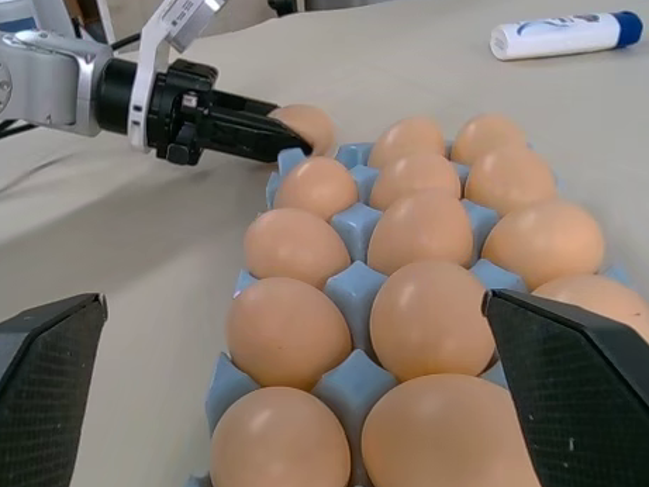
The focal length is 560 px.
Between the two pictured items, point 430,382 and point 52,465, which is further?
point 430,382

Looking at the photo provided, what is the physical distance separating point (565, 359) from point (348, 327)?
13.1cm

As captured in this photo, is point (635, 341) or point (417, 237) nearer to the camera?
point (635, 341)

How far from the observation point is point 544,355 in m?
0.088

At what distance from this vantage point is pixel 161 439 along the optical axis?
0.203 meters

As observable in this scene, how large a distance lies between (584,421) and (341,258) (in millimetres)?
163

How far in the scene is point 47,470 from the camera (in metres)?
0.071

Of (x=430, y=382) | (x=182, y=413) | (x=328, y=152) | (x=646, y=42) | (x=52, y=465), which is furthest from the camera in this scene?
(x=646, y=42)

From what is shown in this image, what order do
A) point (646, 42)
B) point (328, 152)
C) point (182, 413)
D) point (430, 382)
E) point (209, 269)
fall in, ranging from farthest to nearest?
point (646, 42) → point (328, 152) → point (209, 269) → point (182, 413) → point (430, 382)

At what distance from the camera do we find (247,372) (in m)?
0.192

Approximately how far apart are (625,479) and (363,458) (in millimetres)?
103

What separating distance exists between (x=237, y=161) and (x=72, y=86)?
4.85 inches

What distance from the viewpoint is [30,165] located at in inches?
17.05

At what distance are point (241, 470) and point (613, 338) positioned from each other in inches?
4.14

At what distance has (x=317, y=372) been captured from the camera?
0.622 ft

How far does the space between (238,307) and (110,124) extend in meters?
0.217

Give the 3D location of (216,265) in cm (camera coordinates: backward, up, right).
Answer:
(-29.8, -1.2, -5.9)

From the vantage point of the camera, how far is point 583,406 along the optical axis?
0.076 meters

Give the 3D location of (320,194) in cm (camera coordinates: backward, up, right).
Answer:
(-27.4, 2.4, -0.3)

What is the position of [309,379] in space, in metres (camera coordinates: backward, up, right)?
(-0.189, -0.046, -0.006)

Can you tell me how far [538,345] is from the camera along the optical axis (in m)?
0.089

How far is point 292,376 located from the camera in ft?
0.617

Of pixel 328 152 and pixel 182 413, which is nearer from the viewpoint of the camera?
pixel 182 413
